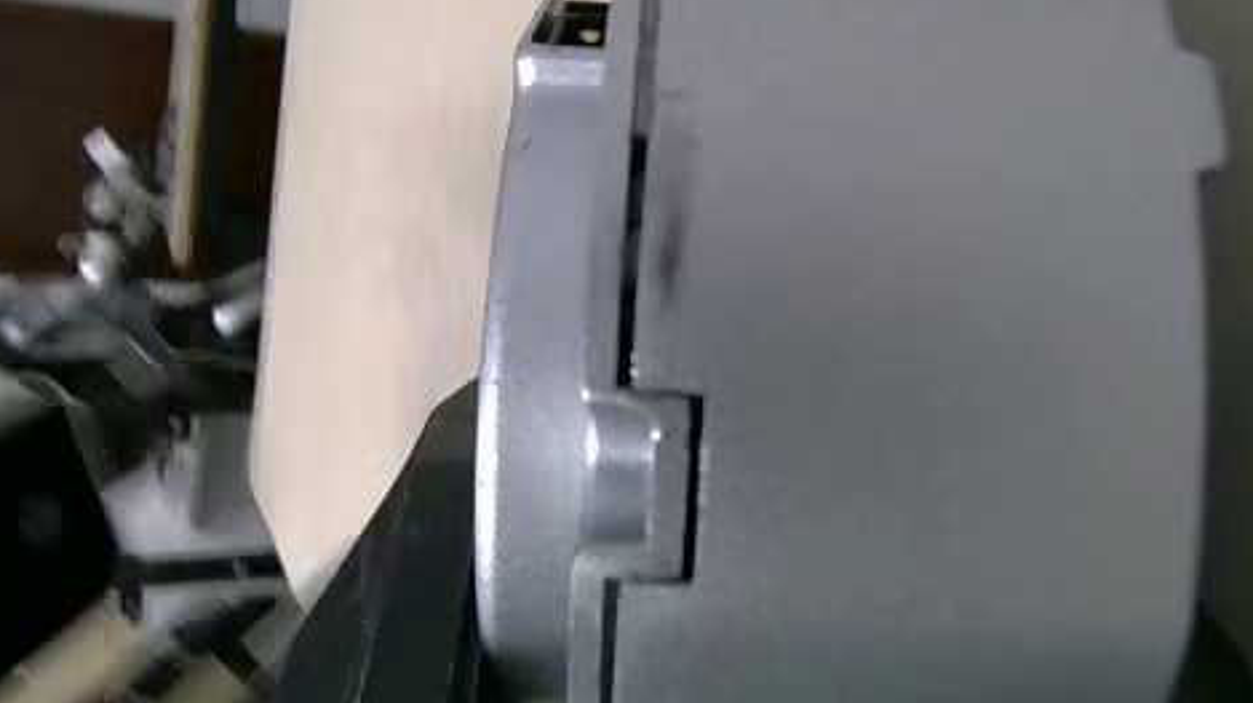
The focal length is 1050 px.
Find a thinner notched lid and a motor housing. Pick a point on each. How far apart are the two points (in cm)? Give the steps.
Thinner notched lid: at (562, 290), depth ≈ 6.2 cm
Motor housing: at (912, 290), depth ≈ 5.6 cm
Difference in the image plane ≈ 1.9 cm
Depth difference = 6.2 - 5.6 = 0.6 cm
Straight-line distance = sqrt(difference in the image plane^2 + depth difference^2) = sqrt(1.9^2 + 0.6^2) = 2.0 cm
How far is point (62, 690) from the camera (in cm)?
16.8
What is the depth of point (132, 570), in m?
0.18
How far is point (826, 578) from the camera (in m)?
0.05
